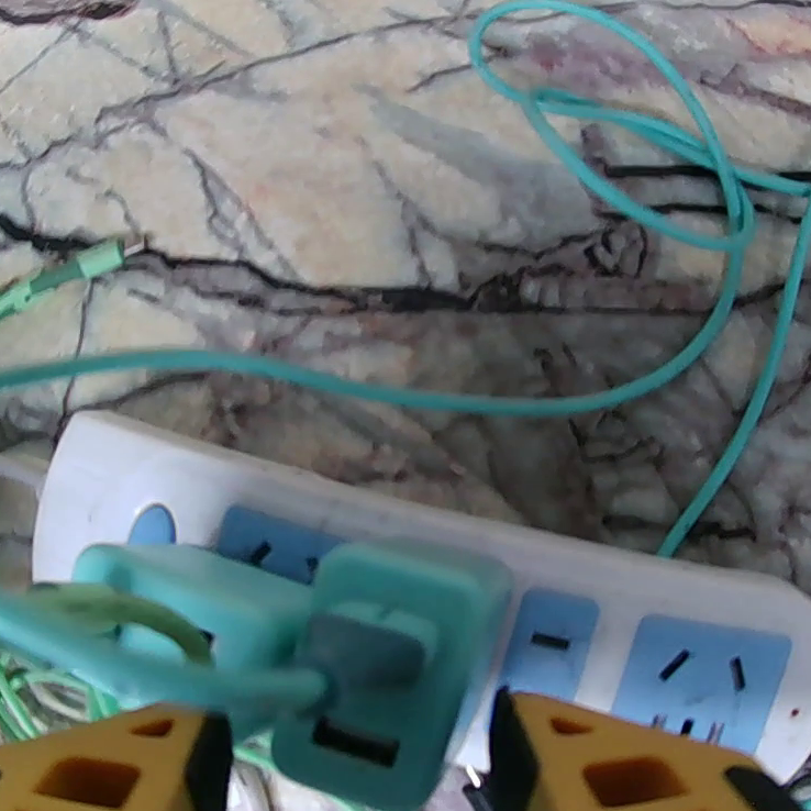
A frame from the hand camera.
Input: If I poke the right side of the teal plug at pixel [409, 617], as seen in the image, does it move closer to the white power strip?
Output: yes
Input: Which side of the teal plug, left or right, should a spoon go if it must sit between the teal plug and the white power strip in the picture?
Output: left
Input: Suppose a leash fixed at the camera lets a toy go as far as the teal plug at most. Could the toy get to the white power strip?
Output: no
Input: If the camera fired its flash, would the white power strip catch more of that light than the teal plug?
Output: no
